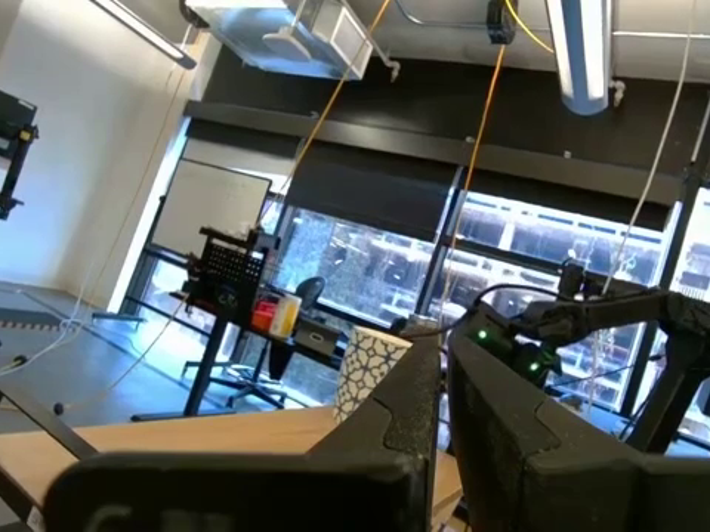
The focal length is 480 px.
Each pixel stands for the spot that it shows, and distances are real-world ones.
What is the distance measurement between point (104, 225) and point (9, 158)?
78.82 inches

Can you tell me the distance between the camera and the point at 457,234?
358.3 centimetres

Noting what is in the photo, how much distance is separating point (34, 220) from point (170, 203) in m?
1.115

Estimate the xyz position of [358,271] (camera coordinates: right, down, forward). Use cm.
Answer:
(3.9, 4.2, 389.4)

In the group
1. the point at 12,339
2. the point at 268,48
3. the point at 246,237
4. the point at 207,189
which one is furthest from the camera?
the point at 207,189

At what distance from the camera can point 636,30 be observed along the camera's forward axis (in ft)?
8.713

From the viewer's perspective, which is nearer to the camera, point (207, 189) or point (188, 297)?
point (188, 297)

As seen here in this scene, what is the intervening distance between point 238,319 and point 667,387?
2.187 metres

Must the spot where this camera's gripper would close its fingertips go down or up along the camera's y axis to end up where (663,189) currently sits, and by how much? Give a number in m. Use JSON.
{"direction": "up", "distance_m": 0.509}

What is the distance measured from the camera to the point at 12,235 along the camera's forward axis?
4.187 m

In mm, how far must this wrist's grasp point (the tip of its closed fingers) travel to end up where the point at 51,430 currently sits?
236

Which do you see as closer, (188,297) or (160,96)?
(188,297)

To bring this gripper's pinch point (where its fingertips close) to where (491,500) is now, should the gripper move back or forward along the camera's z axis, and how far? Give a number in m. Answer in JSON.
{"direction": "back", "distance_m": 0.038}

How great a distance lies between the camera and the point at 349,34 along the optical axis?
11.739 ft

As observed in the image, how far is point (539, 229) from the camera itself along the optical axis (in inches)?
130.75

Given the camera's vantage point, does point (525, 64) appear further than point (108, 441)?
Yes

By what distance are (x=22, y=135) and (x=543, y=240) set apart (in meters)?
3.219

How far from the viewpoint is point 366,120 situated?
4.014 meters

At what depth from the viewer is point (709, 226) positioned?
9.282ft

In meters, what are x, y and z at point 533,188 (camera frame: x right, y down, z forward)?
(1.292, -0.562, 3.368)

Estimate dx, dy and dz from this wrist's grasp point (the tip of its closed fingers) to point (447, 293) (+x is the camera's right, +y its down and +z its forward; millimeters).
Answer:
(681, 185, 3446)

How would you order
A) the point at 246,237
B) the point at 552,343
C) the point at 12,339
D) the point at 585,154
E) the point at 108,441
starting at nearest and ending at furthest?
the point at 108,441
the point at 552,343
the point at 246,237
the point at 585,154
the point at 12,339

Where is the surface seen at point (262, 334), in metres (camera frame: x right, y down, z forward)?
(-0.472, 0.357, 2.527)

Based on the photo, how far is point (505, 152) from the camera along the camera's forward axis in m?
3.413

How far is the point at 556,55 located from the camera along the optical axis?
2.282m

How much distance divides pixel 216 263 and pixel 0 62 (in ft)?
8.834

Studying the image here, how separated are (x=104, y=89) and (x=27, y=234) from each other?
140.9 cm
